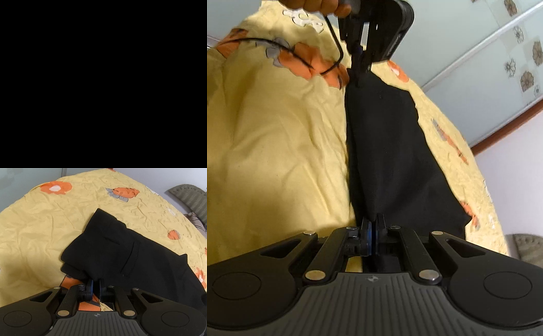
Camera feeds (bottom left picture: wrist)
The Euclidean distance from the yellow bedsheet at pixel (30,225) to pixel (161,201) measures 63.7 centimetres.
When the yellow bedsheet at pixel (30,225) and pixel (161,201) are compared by camera distance, the farther is pixel (161,201).
From where the picture was taken, pixel (10,245) is about 15.9 centimetres away.
Pixel (95,247) is at a depth of 19.8 centimetres.
The estimated depth of pixel (145,176) from the camera is 103.3 centimetres.
Checking pixel (141,294) against pixel (65,211), the farther from the camera turns out to be pixel (65,211).
The camera sees pixel (32,174) at a depth of 38.7 centimetres.
